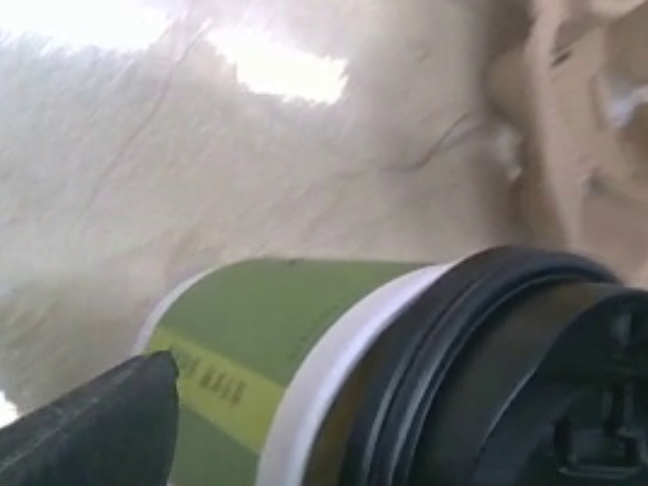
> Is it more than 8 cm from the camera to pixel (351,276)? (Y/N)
Y.
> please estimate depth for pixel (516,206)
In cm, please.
Approx. 30.7 cm.
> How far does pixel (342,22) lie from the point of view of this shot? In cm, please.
Approx. 27.0 cm.
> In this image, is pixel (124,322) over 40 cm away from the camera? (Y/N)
N.
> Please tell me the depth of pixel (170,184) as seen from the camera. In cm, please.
Approx. 24.9 cm.
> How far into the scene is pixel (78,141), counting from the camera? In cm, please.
Approx. 23.7 cm.
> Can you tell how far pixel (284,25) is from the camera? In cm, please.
Approx. 26.1 cm.
